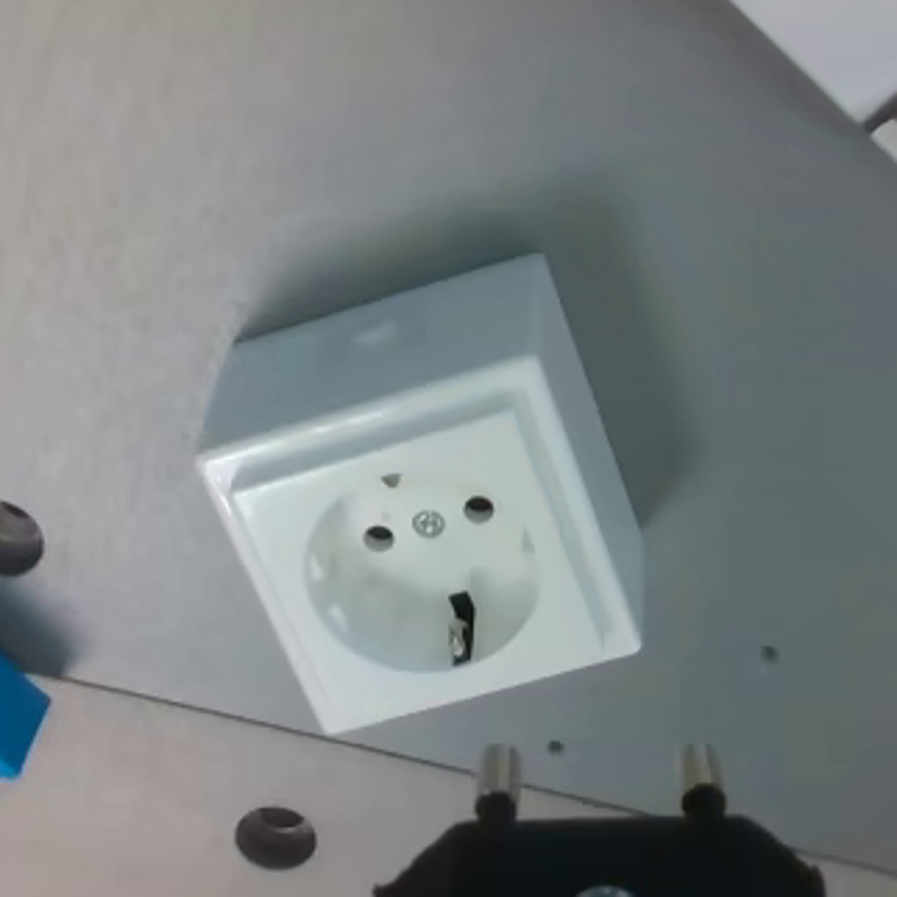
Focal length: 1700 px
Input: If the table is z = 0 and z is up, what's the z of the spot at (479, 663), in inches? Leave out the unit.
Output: 2.0
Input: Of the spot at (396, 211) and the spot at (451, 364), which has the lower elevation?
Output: spot at (396, 211)
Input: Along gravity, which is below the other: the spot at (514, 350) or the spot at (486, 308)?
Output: spot at (486, 308)
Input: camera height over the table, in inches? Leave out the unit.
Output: 11.5
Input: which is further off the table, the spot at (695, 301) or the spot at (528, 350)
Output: spot at (528, 350)
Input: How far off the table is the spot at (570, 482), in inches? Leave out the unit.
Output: 1.9
